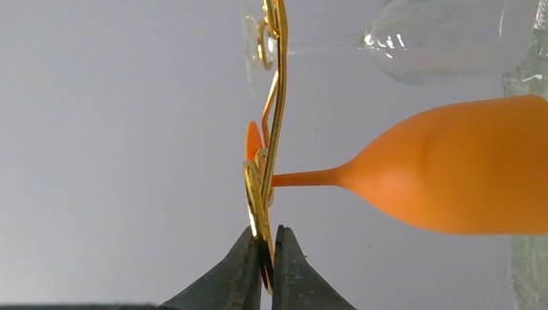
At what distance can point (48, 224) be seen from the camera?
649 mm

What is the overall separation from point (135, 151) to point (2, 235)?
25.2 centimetres

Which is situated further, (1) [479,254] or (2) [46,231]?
(2) [46,231]

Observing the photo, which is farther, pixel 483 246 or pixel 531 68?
pixel 483 246

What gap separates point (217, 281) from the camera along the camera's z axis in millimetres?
90

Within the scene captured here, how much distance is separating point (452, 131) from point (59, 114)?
0.60 metres

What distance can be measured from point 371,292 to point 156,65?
1.555 ft

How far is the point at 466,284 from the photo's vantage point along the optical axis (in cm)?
60.1

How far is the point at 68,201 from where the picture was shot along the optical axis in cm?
64.7

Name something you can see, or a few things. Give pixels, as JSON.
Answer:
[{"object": "orange wine glass", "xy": [468, 166]}]

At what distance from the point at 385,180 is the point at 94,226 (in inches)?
21.50

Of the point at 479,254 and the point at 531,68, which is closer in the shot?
the point at 531,68

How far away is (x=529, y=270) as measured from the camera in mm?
542

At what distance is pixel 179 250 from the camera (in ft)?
2.08

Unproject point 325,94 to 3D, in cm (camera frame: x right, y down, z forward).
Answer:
(7.8, -9.0, 62.5)

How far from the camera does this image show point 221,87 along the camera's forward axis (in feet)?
2.08

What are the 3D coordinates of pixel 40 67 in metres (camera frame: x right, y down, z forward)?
(-0.354, -0.132, 0.646)

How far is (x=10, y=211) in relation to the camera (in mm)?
651
